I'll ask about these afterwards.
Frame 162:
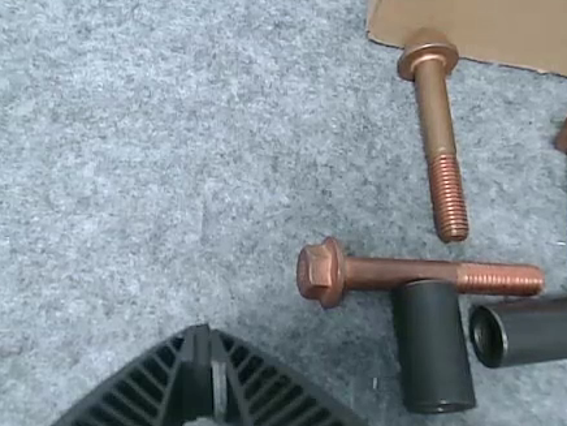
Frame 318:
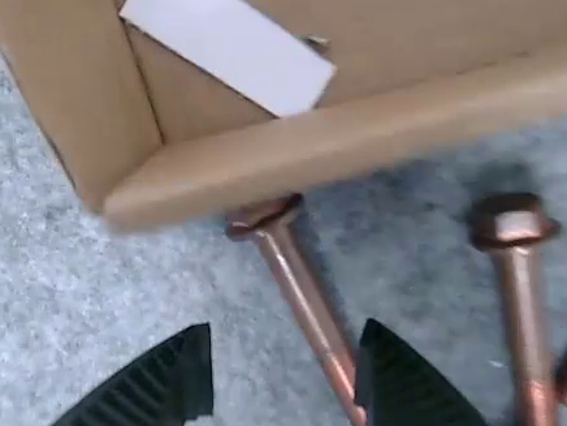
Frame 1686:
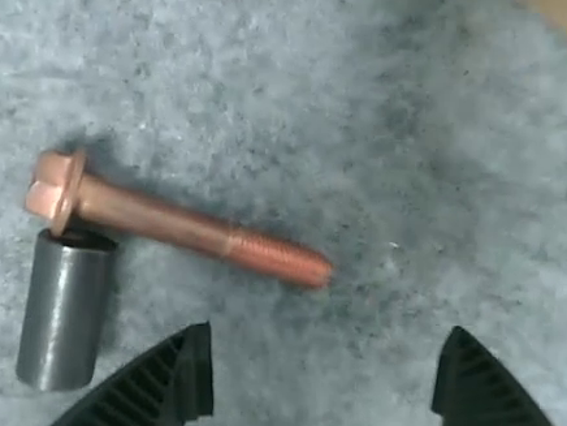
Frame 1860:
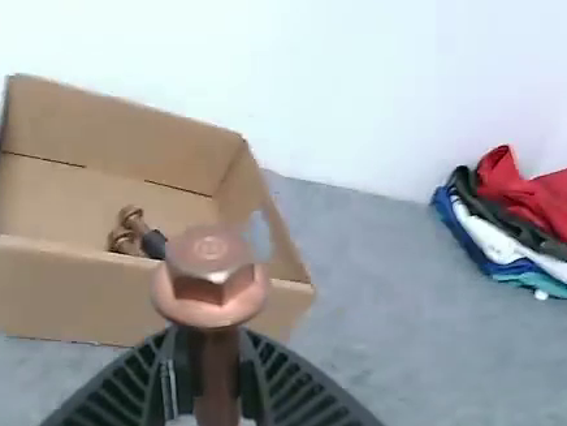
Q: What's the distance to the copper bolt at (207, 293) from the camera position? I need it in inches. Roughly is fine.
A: ~4 inches.
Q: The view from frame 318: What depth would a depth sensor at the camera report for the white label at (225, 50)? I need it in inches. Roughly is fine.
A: ~6 inches.
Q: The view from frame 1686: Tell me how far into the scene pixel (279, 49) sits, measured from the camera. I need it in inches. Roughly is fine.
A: ~6 inches.
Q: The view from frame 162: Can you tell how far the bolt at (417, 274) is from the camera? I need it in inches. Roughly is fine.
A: ~7 inches.
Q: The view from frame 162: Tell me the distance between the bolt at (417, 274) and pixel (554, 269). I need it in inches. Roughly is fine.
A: ~2 inches.
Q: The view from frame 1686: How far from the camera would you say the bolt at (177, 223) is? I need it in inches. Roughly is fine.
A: ~5 inches.
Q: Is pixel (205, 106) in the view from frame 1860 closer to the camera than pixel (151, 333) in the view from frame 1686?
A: No.
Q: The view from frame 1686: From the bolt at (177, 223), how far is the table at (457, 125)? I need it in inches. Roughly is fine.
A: ~3 inches.
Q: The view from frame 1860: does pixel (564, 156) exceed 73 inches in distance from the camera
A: No.
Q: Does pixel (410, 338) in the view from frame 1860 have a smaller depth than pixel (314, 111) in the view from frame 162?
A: No.
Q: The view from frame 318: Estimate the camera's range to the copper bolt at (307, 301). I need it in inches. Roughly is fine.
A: ~6 inches.
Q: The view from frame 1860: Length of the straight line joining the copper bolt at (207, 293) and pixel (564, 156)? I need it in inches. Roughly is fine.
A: ~30 inches.
